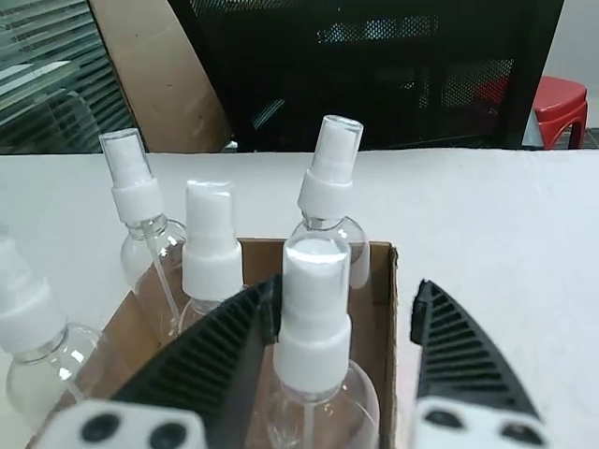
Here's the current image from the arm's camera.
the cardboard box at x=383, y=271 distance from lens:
11.6 in
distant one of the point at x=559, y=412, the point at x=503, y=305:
The point at x=503, y=305
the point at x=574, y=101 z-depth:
48.6 in
